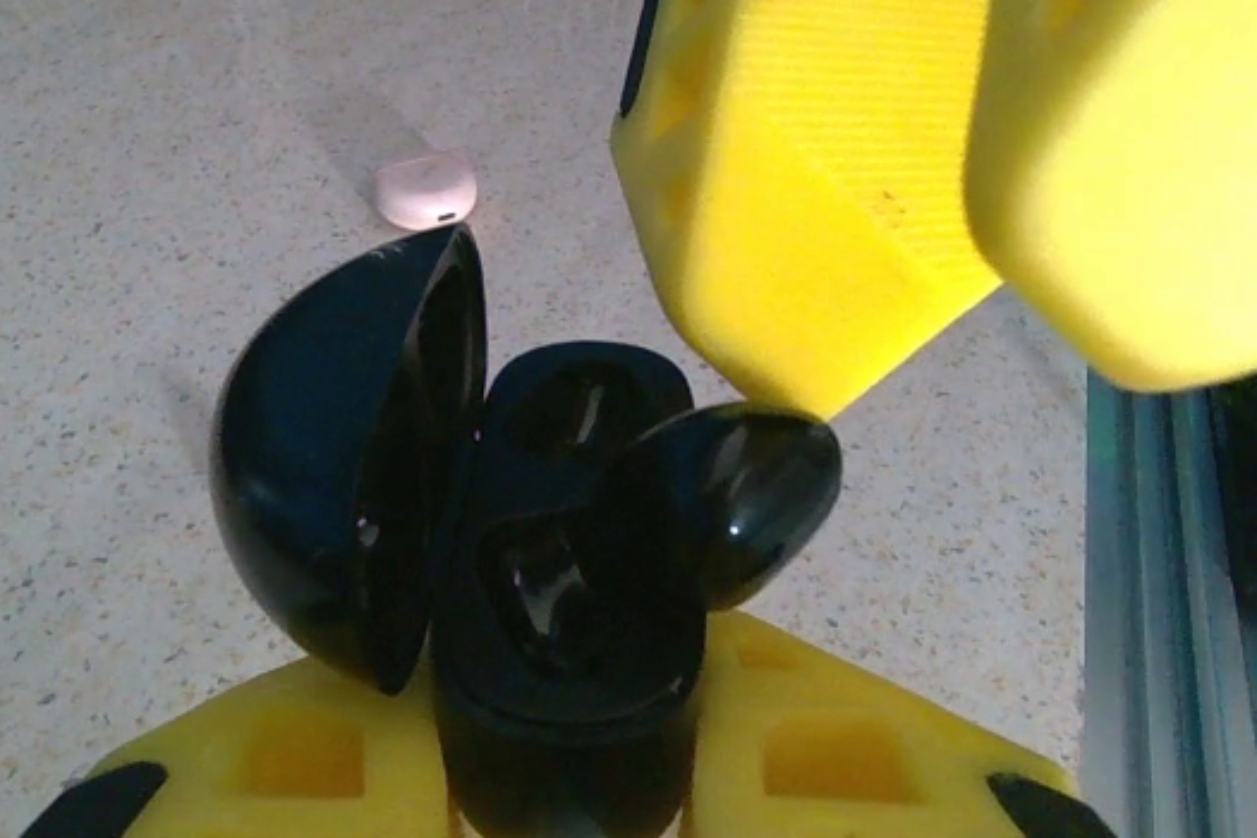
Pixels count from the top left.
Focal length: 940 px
Width-wise, the glossy dark earbud located at (717,496) comes in at 16 millimeters.
From the viewpoint of this photo, the lid located at (350,401) is 65 millimeters away.
The glossy dark earbud located at (717,496) appears at a camera distance of 63 millimeters.
